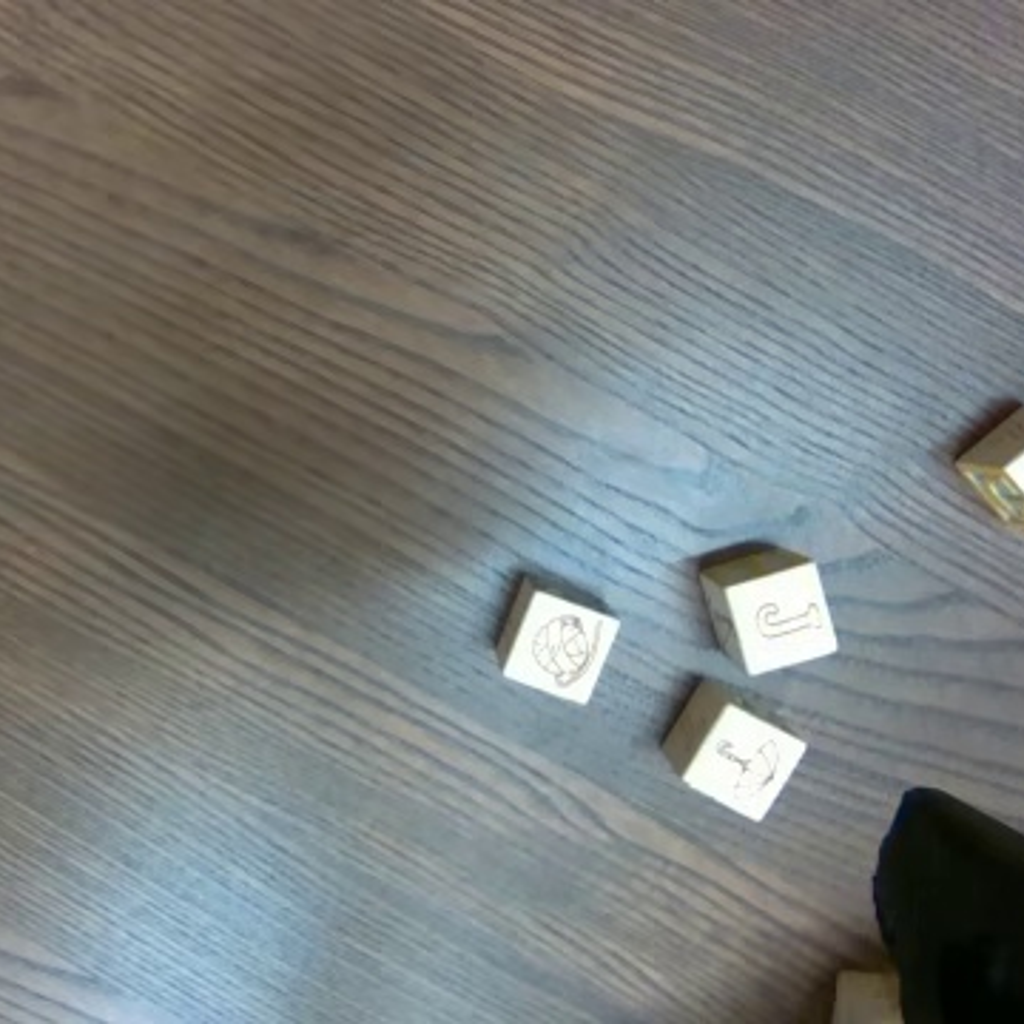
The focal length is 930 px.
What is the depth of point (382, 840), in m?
0.34
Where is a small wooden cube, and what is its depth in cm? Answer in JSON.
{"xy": [763, 587], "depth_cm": 28.9}
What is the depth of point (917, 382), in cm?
30.9
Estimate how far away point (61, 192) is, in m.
0.32
